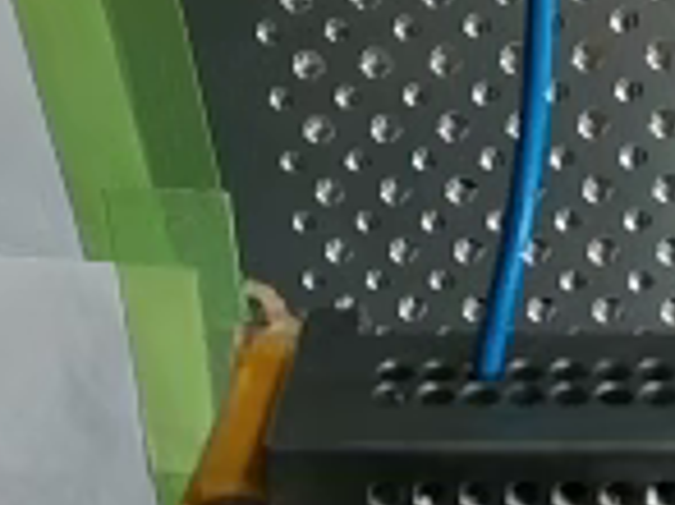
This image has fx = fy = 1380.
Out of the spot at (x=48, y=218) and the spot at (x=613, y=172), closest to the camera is the spot at (x=613, y=172).
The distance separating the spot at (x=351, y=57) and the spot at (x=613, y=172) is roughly 8.0 centimeters.
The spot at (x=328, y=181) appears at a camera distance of 40.8 centimeters.
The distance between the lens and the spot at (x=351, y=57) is 38.5 centimeters.
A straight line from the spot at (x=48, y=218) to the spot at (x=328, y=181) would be 9.2 centimeters long.
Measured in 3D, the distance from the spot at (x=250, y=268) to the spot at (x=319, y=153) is 4.8 centimeters.
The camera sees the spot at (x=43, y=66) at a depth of 41.4 centimeters.
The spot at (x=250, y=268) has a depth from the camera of 43.0 centimeters.
